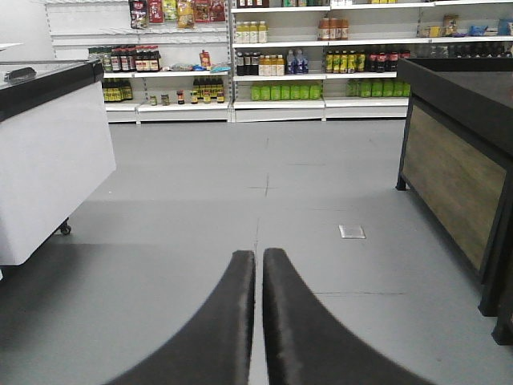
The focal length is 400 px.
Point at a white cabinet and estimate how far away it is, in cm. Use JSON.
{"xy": [47, 176], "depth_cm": 136.6}
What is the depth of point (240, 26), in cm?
366.7
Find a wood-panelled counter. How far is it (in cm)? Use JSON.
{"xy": [449, 176], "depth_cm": 167.6}
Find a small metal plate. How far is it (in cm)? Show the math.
Position in the image: (353, 231)
Endpoints: (340, 231), (363, 231)
Size in the image = 363 - 340 = 23 px
Physical size: about 11.3 cm
Depth = focal length * physical size / size in the image = 400 * 11.3 / 23 = 196.5 cm
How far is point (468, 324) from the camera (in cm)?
137.2
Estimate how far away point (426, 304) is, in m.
1.471
